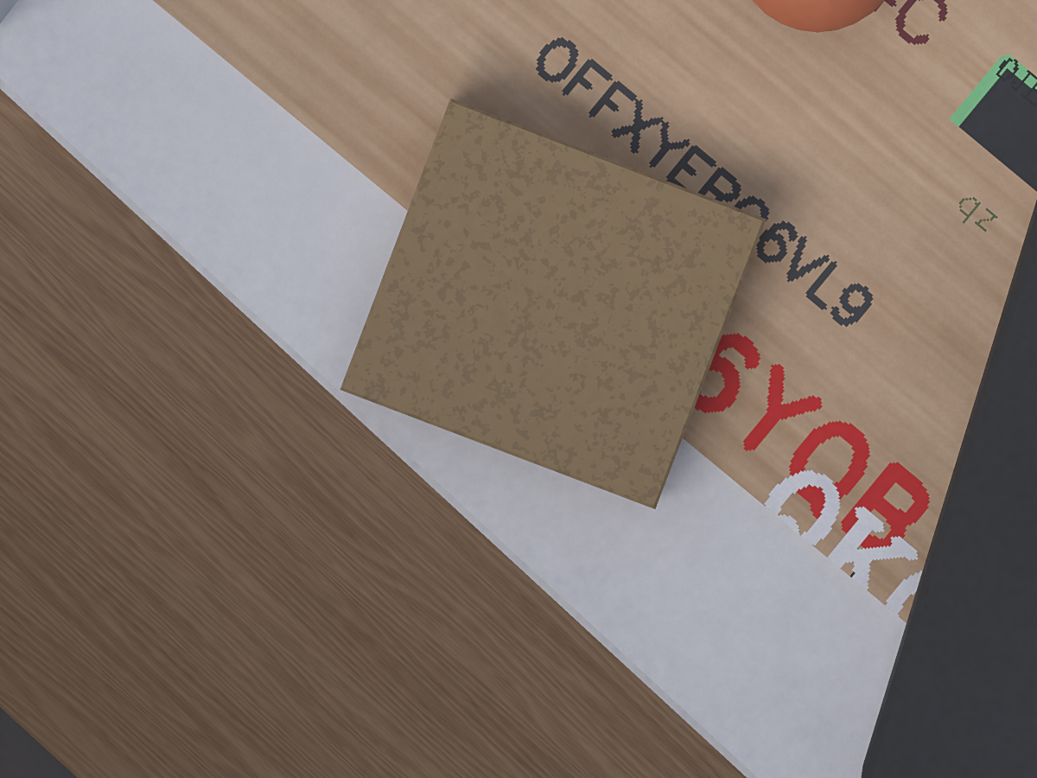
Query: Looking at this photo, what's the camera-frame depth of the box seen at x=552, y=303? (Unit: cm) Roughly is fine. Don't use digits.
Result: one hundred one centimetres
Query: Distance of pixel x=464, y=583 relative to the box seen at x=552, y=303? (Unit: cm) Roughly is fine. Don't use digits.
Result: eighty-eight centimetres
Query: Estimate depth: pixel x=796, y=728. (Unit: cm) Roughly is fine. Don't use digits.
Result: one hundred four centimetres
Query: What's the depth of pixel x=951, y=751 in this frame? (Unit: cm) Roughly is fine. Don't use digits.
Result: one hundred three centimetres
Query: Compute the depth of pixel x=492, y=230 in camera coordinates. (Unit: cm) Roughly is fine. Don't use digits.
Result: one hundred one centimetres
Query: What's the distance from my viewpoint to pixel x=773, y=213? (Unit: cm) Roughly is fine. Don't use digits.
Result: one hundred four centimetres
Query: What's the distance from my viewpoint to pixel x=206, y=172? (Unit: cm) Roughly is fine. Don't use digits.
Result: one hundred three centimetres
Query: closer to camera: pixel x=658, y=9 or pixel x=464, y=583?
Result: pixel x=658, y=9
